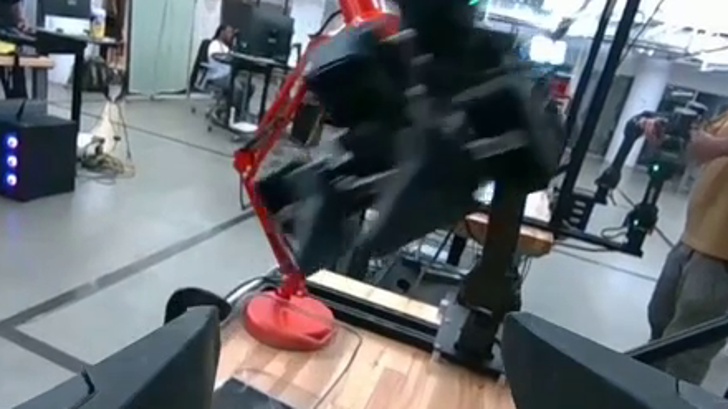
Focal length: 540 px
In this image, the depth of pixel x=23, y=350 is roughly 1.93 meters.
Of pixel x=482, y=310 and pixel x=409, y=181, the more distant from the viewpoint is pixel x=482, y=310.
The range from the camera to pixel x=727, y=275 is 1.82 meters.
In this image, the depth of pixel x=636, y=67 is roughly 4.82 meters.
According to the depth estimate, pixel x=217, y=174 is 4.92 meters from the camera.
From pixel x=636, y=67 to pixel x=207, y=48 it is 4.06 meters.
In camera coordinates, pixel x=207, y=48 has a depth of 5.62 meters.
